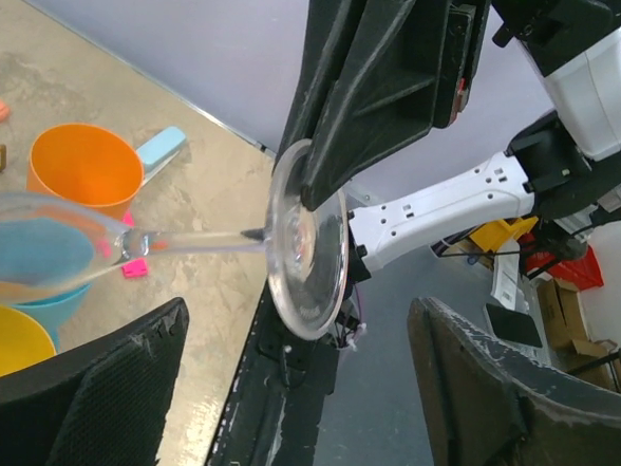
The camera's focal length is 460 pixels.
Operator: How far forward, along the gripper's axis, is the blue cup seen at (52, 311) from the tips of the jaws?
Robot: 78 mm.
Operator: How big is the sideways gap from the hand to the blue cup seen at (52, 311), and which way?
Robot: Left by 174 mm.
